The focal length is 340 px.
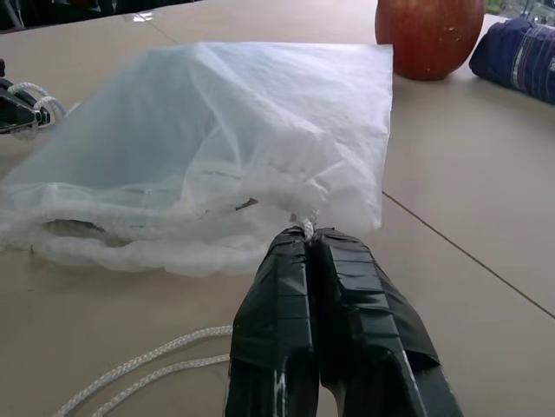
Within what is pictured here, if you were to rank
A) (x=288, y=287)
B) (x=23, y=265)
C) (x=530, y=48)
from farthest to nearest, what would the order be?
(x=530, y=48) > (x=23, y=265) > (x=288, y=287)

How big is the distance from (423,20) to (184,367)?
28.8 centimetres

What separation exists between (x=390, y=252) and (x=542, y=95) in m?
0.213

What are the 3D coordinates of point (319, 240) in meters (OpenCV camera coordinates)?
(0.011, 0.008, 0.083)

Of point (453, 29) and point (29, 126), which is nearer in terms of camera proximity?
point (29, 126)

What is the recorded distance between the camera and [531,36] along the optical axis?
10.30 inches

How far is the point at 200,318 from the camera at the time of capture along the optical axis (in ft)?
0.445

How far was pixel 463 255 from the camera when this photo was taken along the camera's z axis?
15.8 cm

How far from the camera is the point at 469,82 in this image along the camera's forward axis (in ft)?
0.979

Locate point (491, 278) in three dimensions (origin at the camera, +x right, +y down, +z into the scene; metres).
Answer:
(0.094, 0.030, 0.148)

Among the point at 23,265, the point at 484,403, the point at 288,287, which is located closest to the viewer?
the point at 288,287

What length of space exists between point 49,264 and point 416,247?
6.85 inches

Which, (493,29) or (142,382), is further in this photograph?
(493,29)

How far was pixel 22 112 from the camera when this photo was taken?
171mm

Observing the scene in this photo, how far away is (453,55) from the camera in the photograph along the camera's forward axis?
28.7 cm

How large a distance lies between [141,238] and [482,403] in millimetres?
132

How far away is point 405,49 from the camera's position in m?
0.281

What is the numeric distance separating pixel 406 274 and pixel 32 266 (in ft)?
0.570

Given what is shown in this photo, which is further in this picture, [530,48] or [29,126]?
[530,48]

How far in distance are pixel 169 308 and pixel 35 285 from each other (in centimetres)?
6.7

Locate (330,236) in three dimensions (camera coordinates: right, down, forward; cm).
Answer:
(1.4, 0.7, 8.4)

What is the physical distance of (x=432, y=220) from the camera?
17.5 centimetres
